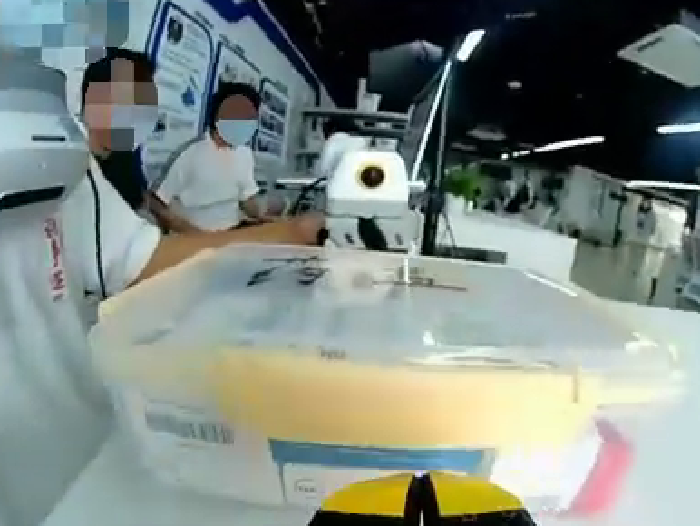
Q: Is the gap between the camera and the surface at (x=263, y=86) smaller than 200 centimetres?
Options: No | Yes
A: No
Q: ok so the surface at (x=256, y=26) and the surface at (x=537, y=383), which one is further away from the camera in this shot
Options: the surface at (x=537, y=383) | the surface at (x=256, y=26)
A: the surface at (x=256, y=26)
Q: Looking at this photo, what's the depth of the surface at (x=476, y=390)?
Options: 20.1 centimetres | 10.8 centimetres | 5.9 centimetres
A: 10.8 centimetres
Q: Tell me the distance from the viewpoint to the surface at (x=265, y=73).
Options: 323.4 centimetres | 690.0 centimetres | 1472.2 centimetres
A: 323.4 centimetres
